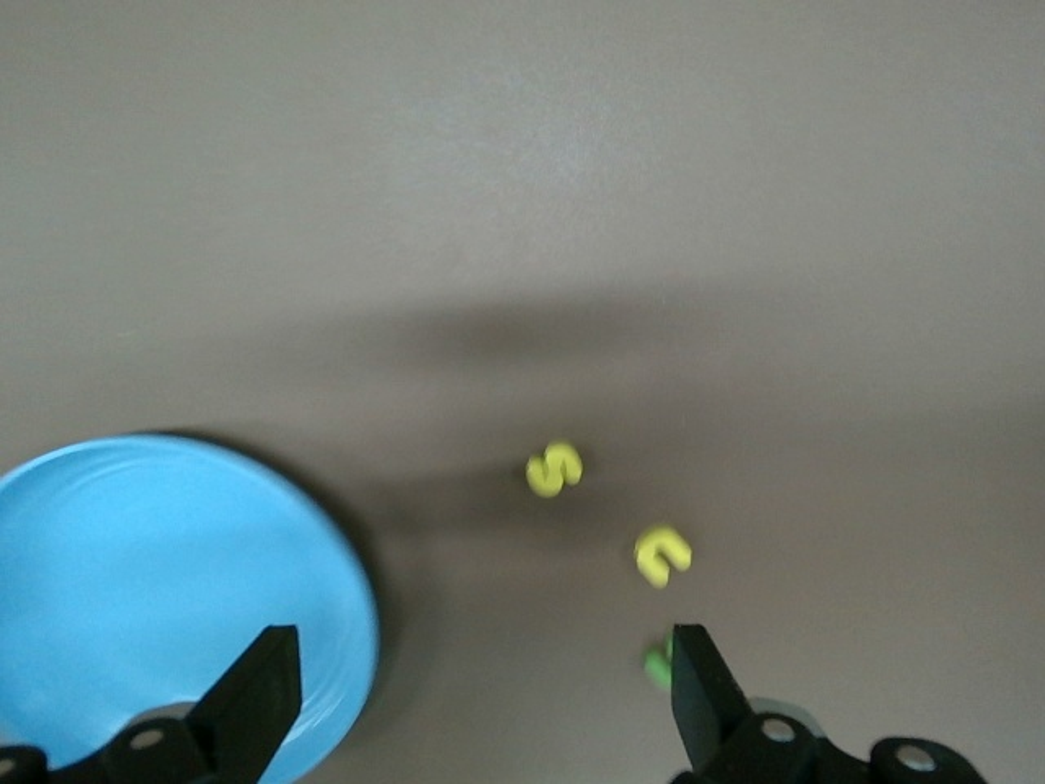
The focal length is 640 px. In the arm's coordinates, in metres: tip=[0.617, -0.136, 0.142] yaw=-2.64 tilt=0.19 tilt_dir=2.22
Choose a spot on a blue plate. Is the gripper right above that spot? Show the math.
Blue plate: at (149, 579)
Where the gripper would land: (497, 445)
Error right in the image ≈ -0.175 m
Error up in the image ≈ -0.064 m
Image right, in the arm's axes = (cos(yaw), sin(yaw)) = (cos(-2.64), sin(-2.64)) = (-0.877, -0.481)
Image up, in the arm's axes = (-sin(yaw), cos(yaw)) = (0.481, -0.877)
Move = error right × image right + error up × image up = -0.175 × (-0.877, -0.481) + (-0.064) × (0.481, -0.877) = (0.123, 0.140) m
Target = tip + move = (0.617, -0.136) + (0.123, 0.140) = (0.740, 0.004) m
Length of the move = √(0.123² + 0.140²) = 0.186 m
Lined up (within 0.02 m)? 0.186 ≥ 0.02, so no
